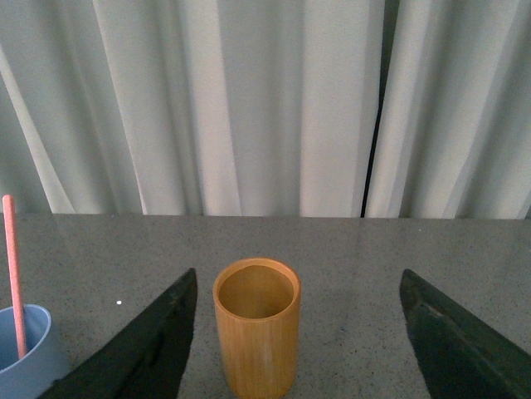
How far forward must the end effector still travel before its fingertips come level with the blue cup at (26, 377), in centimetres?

8.6 cm ahead.

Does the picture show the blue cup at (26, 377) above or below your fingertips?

In the picture, the blue cup at (26, 377) is below the fingertips.

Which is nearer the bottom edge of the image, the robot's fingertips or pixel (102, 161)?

The robot's fingertips are nearer the bottom of the image than pixel (102, 161).

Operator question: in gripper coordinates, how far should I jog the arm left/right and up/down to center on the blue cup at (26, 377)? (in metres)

Move 0.206 m to the left and 0.190 m down.

